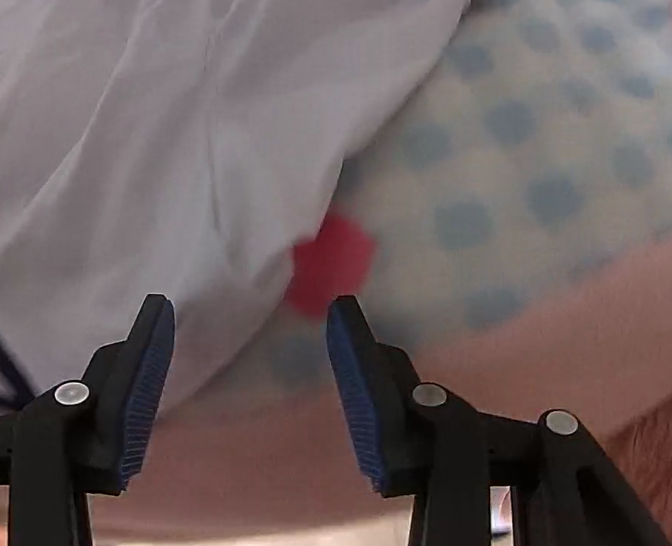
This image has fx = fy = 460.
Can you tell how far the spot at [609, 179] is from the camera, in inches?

4.5

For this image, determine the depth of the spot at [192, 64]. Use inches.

5.8

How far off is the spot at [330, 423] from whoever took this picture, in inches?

4.7

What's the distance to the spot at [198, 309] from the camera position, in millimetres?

126

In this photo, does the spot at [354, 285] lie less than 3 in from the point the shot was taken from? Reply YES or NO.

NO

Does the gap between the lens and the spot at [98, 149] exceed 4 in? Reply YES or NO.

YES

